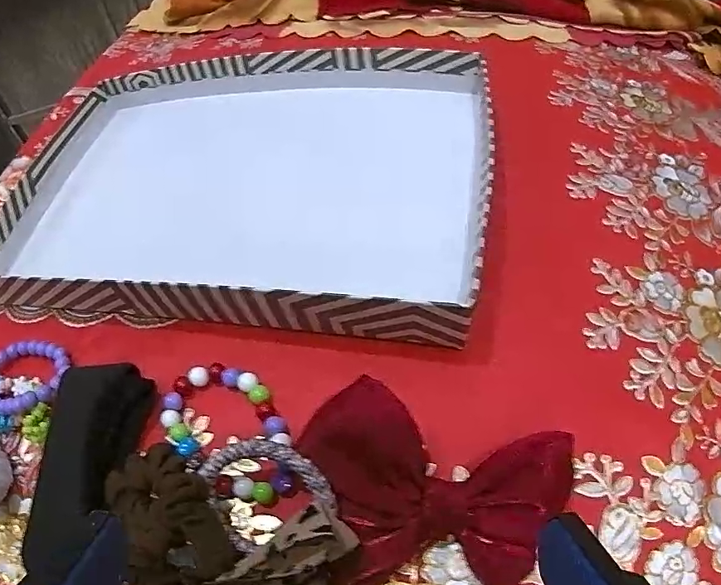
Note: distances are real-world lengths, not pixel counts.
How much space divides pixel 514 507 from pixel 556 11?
48.2cm

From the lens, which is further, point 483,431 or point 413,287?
point 413,287

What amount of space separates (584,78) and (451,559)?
0.386 m

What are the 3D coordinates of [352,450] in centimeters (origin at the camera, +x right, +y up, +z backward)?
(-0.3, -6.0, -18.9)

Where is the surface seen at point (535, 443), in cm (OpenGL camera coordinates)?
(6.6, -5.5, -17.7)

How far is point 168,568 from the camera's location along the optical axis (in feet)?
0.585

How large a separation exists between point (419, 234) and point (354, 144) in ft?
0.304

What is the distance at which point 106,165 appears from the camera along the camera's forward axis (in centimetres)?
37.0

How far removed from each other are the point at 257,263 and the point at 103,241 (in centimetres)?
12.1

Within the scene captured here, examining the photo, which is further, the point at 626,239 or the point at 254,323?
the point at 626,239

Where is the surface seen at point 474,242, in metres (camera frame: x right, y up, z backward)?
(0.058, 0.026, -0.257)

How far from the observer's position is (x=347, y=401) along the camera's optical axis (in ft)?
0.632

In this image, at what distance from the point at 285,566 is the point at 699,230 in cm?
30.4

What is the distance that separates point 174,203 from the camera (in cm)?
32.5

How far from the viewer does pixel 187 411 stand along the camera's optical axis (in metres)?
0.233

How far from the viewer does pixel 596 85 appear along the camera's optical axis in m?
0.374

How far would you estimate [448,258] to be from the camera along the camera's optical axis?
0.270 metres

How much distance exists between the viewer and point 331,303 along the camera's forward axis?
0.732 feet

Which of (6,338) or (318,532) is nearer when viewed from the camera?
(318,532)

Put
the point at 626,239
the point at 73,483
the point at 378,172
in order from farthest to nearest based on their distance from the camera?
the point at 378,172 > the point at 626,239 > the point at 73,483

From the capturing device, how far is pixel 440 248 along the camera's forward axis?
27.5 cm

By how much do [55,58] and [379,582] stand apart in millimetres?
1126

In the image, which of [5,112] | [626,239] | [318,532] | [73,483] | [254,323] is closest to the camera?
[318,532]
